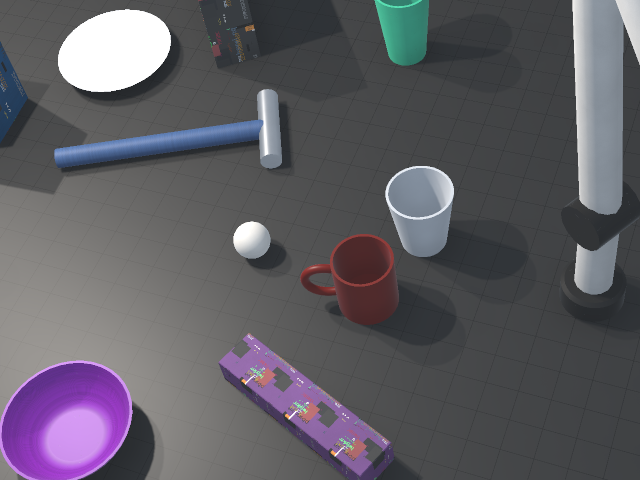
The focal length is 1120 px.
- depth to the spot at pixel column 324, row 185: 4.5 ft
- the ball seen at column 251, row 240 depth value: 4.2 ft
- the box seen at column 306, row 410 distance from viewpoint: 3.7 ft
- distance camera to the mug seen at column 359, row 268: 4.1 ft
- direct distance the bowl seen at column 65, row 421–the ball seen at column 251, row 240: 0.9 ft
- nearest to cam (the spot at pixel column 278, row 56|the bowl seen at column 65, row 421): the bowl seen at column 65, row 421
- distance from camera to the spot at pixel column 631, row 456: 3.6 ft
